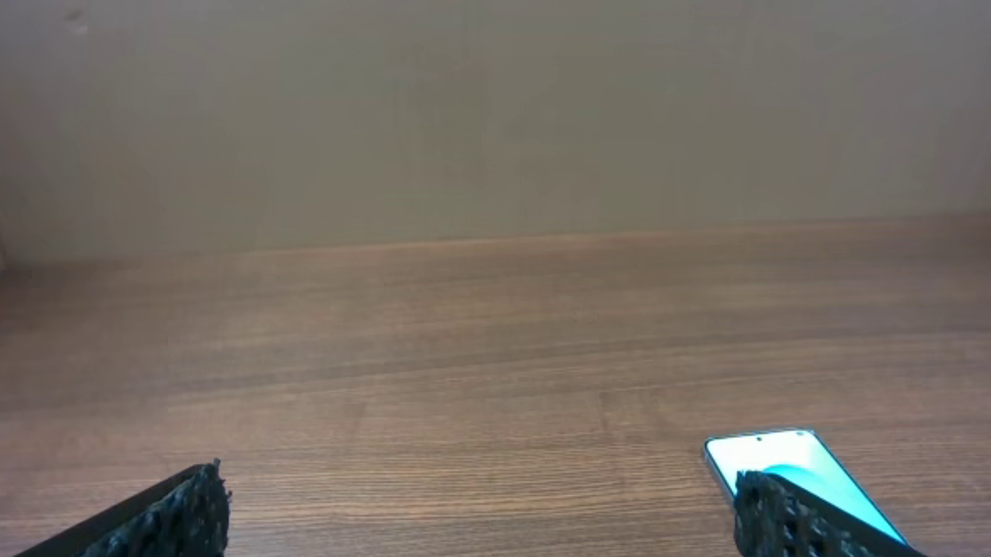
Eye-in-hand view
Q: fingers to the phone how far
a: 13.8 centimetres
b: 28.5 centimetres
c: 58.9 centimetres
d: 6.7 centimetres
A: b
